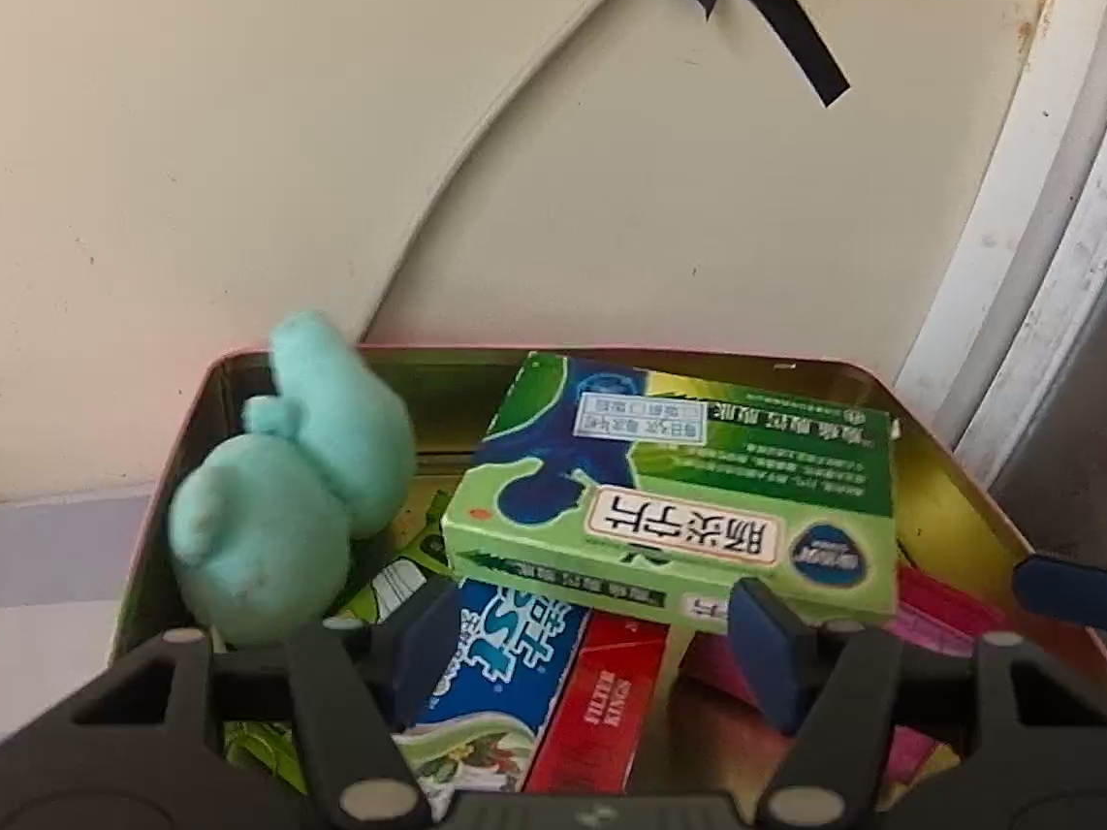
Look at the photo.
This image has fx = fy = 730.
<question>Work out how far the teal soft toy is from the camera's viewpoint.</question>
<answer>Somewhere near 21.0 cm.</answer>
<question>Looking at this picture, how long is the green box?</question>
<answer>I'd put the green box at 12.5 cm.</answer>
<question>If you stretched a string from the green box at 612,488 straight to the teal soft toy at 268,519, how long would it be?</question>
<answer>I'd say 10.8 cm.</answer>
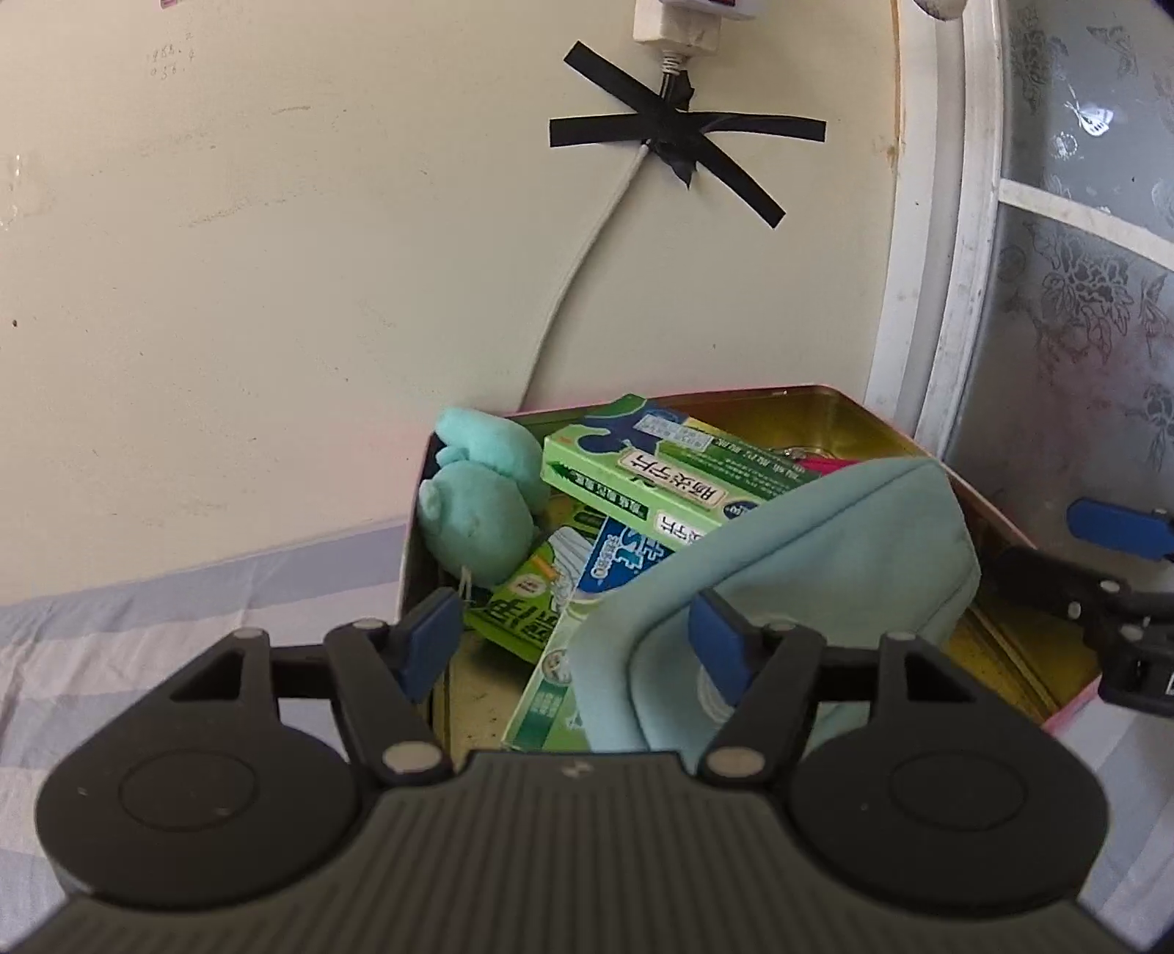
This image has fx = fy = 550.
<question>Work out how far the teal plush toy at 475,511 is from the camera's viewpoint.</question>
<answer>Somewhere near 28.7 cm.</answer>
